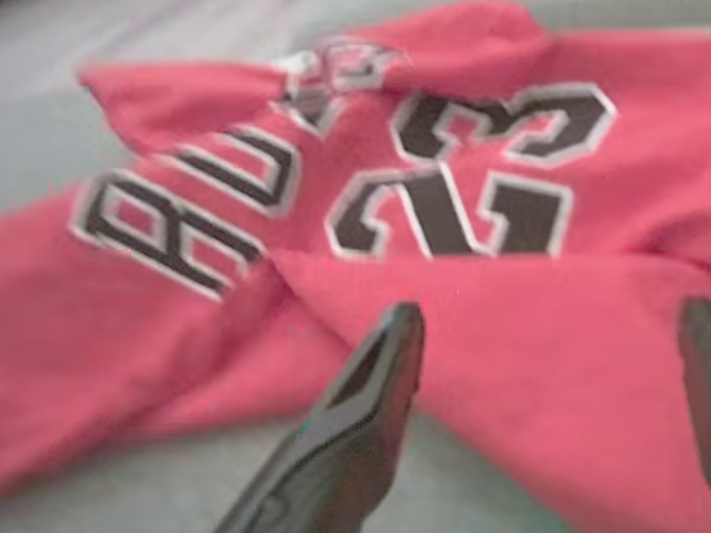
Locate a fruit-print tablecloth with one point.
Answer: Not in view
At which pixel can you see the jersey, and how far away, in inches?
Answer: (618, 181), 7.0 inches
